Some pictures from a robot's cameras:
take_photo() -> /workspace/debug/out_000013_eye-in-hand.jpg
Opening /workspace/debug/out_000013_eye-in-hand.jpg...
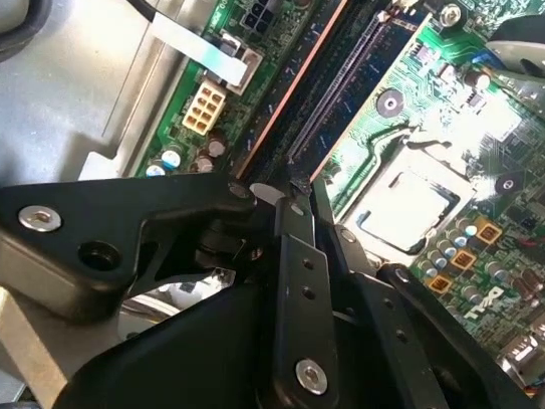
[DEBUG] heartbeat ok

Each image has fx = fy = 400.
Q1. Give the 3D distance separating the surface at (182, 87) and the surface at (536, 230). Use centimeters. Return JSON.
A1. {"answer_cm": 18.9}

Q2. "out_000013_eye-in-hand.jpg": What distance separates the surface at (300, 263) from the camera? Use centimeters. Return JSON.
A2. {"answer_cm": 9.3}

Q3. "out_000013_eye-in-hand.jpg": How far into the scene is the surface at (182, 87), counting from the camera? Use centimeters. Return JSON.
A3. {"answer_cm": 16.2}

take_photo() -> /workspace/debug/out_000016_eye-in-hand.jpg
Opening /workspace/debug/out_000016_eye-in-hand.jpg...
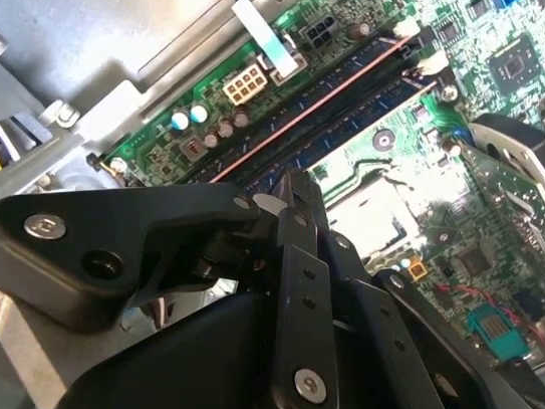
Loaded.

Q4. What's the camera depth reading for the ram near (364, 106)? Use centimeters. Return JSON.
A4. {"answer_cm": 18.2}

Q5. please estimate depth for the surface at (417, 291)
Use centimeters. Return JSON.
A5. {"answer_cm": 11.4}

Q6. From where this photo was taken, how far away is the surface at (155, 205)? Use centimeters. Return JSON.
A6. {"answer_cm": 9.1}

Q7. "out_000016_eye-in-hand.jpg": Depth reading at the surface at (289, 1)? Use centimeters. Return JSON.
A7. {"answer_cm": 18.5}

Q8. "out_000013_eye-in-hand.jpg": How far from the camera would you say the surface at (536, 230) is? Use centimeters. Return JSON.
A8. {"answer_cm": 20.2}

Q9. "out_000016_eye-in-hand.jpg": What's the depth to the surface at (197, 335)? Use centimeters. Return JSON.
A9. {"answer_cm": 7.1}

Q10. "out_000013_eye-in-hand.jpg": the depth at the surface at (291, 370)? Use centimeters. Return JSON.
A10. {"answer_cm": 6.3}

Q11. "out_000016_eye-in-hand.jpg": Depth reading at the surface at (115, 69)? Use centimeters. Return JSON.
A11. {"answer_cm": 20.2}

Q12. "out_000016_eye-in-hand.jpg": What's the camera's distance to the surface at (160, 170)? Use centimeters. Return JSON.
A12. {"answer_cm": 21.0}

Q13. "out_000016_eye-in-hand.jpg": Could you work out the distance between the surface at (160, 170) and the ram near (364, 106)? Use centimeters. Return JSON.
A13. {"answer_cm": 10.9}

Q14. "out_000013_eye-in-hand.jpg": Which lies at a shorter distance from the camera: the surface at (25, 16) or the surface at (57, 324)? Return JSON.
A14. {"answer": "surface at (57, 324)"}

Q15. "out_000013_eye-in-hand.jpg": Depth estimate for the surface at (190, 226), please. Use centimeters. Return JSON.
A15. {"answer_cm": 9.8}

